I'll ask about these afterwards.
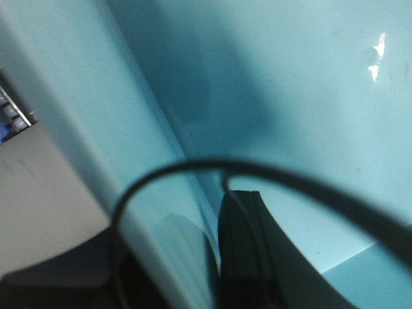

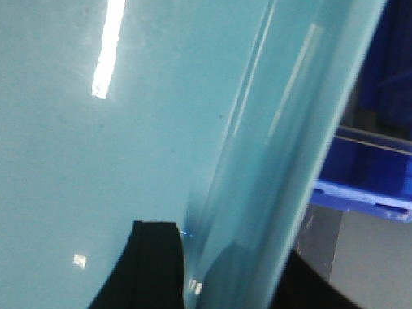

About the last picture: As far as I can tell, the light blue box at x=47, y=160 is 0.197 metres from the camera.
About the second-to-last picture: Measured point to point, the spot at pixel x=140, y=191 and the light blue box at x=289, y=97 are 0.112 metres apart.
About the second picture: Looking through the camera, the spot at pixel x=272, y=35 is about 0.176 metres away.
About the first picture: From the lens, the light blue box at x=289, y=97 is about 0.158 metres away.
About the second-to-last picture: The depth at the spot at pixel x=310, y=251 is 0.182 metres.
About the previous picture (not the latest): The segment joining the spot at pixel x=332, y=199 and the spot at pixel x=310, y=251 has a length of 0.032 metres.
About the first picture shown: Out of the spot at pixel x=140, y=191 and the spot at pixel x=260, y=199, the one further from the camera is the spot at pixel x=260, y=199.
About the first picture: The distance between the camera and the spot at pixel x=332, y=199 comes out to 0.178 metres.
